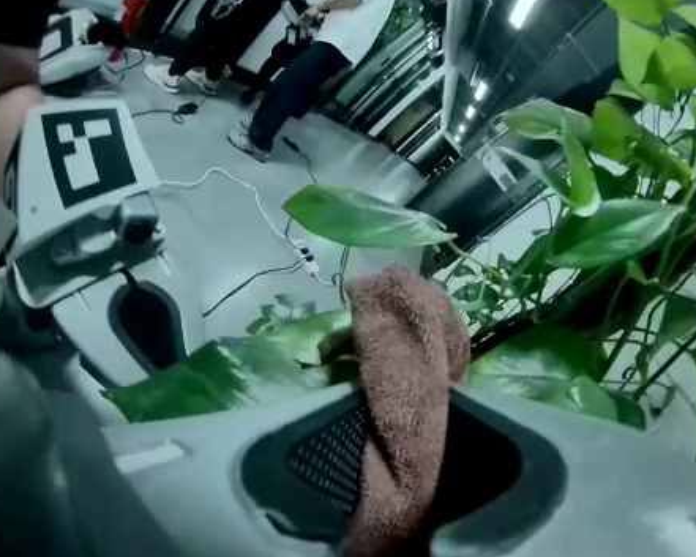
Of the surface at column 504, row 229 and the surface at column 417, row 218, which one is farther from the camera? Reply in plain English.
The farther one is the surface at column 504, row 229.
Please report the distance between the lens and the surface at column 368, row 89. Reply in plain English.
Maybe 3146 millimeters.
In terms of depth, which comes first from the camera: the surface at column 251, row 390 or the surface at column 196, row 317? Reply in plain English.
That's the surface at column 251, row 390.
Is the distance from the camera to the surface at column 592, row 186 greater than the distance to the surface at column 278, row 171?
No.
